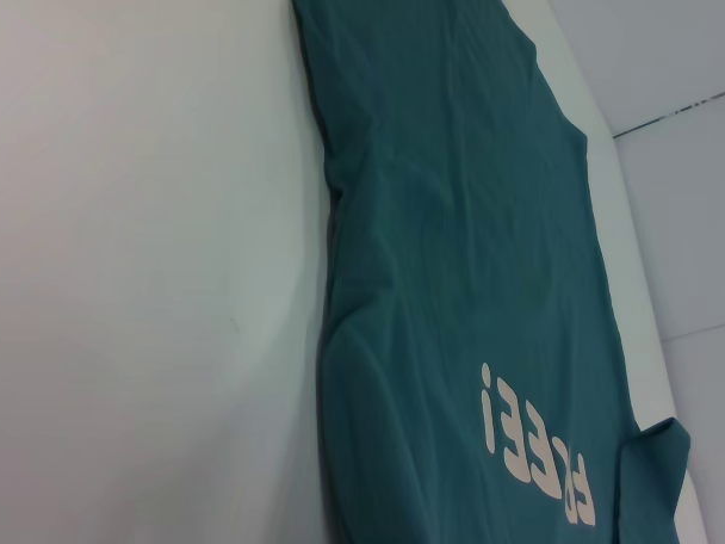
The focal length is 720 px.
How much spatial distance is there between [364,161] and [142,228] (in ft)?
0.407

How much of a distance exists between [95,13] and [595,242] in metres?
0.637

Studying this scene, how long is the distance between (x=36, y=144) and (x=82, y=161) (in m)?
0.014

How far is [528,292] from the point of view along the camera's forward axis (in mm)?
502

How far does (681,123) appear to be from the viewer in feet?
3.808

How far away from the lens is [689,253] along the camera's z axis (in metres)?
1.050

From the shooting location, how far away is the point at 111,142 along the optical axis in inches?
7.83

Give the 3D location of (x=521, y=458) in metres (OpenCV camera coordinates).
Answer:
(0.085, 0.100, 0.390)

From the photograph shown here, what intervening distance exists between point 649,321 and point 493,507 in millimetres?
708

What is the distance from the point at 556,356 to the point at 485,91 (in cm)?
21.0

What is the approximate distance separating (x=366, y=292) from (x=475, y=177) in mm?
227

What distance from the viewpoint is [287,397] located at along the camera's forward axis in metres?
0.234

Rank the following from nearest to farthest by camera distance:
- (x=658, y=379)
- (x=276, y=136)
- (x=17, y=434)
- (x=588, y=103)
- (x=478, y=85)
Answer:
(x=17, y=434)
(x=276, y=136)
(x=478, y=85)
(x=658, y=379)
(x=588, y=103)

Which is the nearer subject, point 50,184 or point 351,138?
point 50,184

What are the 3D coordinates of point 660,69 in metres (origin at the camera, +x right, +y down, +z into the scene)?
(0.446, -0.304, 1.111)

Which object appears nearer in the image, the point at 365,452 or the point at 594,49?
the point at 365,452

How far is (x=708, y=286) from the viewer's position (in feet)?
3.316

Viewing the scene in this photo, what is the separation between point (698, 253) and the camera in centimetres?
104.3

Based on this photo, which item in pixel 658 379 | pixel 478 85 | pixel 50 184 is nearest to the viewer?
pixel 50 184

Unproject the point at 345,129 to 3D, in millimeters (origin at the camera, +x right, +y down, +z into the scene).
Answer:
(-7, -60, 309)

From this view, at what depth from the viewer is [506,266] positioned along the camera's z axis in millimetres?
475

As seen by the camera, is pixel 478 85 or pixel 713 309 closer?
pixel 478 85

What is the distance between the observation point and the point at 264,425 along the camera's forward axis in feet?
0.719
